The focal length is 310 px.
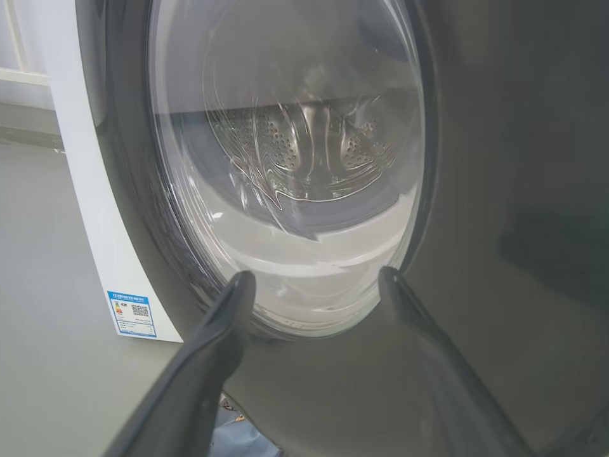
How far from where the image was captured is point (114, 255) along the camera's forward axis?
0.476m

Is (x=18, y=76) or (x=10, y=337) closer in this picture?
(x=10, y=337)

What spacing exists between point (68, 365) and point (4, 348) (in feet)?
0.397

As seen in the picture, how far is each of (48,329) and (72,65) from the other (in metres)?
0.490

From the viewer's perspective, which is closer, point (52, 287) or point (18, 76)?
point (52, 287)

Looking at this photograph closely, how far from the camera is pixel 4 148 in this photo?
112.1 centimetres

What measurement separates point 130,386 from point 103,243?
24.3 cm

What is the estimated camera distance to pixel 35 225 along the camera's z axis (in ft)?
2.702

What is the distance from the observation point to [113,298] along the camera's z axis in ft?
1.725

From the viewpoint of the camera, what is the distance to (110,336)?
59.7 centimetres

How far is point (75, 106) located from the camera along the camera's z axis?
0.359 metres

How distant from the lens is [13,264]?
70.6cm

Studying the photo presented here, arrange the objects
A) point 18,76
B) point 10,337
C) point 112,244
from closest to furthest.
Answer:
point 112,244 < point 10,337 < point 18,76

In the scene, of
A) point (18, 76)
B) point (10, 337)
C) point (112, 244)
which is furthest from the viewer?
point (18, 76)

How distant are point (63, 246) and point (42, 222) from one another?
0.132 meters

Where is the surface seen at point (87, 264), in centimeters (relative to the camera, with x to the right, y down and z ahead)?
(-48.7, 8.1, 73.6)

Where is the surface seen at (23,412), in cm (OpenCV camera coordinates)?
(-41.2, 26.9, 47.1)

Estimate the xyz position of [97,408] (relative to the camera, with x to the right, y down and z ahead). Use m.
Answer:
(-0.313, 0.273, 0.492)

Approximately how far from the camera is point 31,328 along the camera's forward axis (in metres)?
0.586

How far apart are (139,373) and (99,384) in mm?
58

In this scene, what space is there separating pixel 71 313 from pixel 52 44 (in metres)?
0.500

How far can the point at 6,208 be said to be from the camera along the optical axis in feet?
2.830
